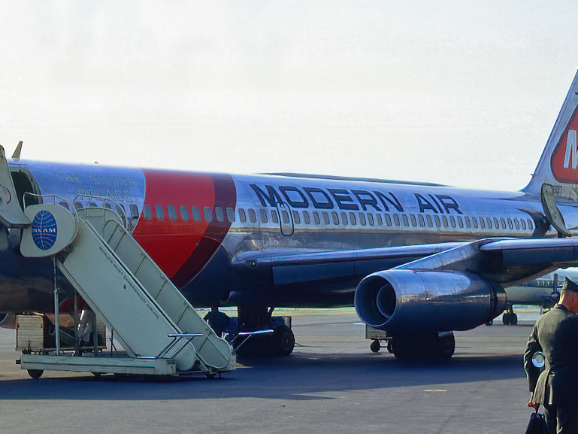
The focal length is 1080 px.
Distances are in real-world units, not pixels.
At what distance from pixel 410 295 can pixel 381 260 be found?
2.64 metres

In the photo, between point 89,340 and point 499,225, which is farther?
point 499,225

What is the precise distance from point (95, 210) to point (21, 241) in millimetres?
1349

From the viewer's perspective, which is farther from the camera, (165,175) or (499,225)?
(499,225)

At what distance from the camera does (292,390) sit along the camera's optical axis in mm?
16003

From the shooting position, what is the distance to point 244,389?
52.5 feet

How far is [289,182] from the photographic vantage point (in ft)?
82.3

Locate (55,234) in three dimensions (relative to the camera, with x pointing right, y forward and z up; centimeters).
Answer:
(-385, 1789, -29)

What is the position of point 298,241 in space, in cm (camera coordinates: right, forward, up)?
(22, 2401, -55)

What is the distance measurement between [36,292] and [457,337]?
20.0 meters

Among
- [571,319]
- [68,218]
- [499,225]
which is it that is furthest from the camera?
[499,225]

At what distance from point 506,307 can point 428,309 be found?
8.23ft

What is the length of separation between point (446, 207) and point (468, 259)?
20.6 ft

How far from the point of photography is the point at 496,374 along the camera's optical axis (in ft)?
62.0

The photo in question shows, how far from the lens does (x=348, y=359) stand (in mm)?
23910

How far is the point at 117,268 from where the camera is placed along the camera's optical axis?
1765 cm

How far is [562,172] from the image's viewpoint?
109 ft

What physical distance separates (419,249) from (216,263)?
167 inches

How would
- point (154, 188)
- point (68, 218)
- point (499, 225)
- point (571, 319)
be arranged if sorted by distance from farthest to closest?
point (499, 225)
point (154, 188)
point (68, 218)
point (571, 319)

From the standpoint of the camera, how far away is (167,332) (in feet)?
56.7

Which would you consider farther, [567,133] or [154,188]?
[567,133]

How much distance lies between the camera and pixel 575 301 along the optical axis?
8.35 meters

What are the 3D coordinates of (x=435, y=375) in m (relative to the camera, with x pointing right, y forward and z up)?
(2.55, 18.74, -2.76)
